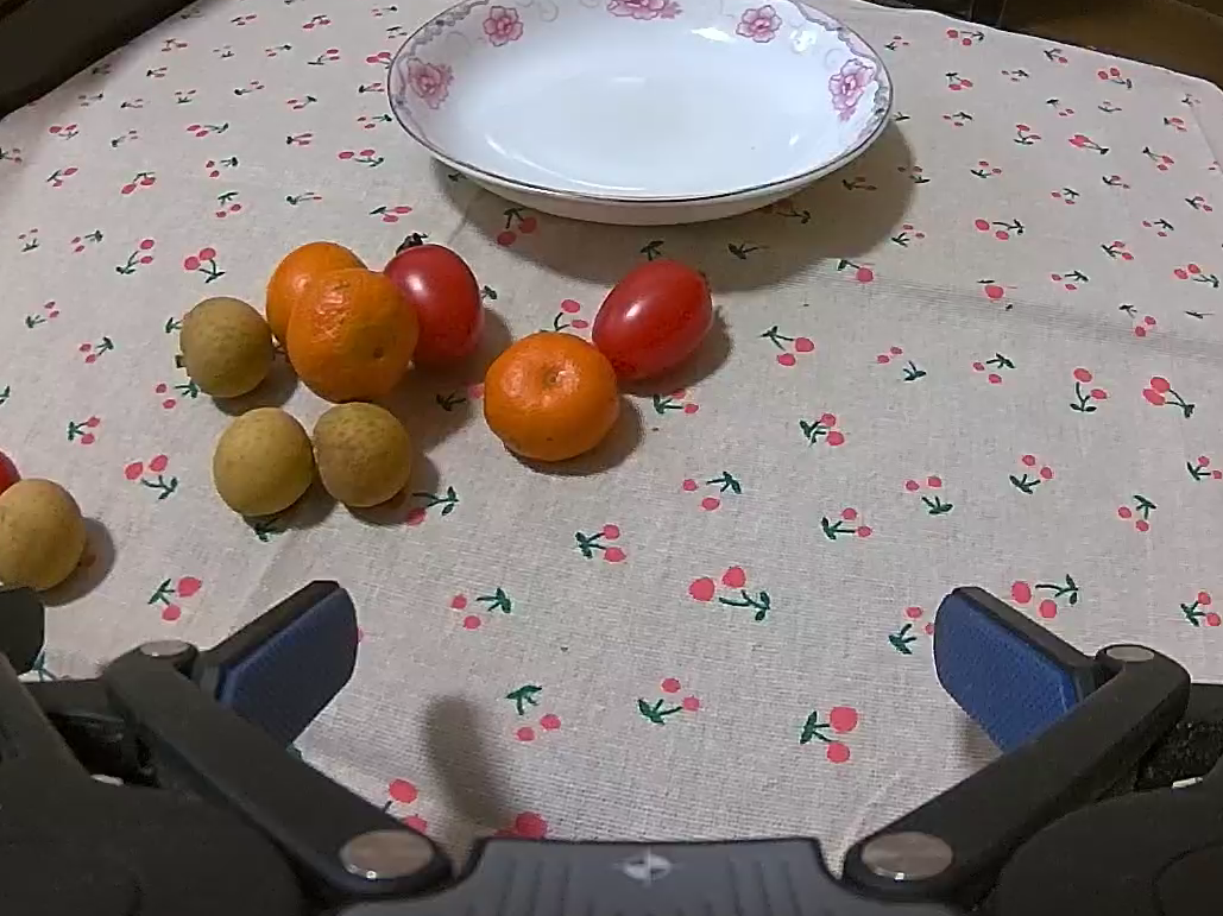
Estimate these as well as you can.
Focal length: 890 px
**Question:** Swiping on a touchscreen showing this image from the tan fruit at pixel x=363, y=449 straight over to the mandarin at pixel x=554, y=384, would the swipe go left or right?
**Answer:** right

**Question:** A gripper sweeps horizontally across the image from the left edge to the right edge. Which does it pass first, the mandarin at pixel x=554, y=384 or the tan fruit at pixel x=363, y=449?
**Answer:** the tan fruit

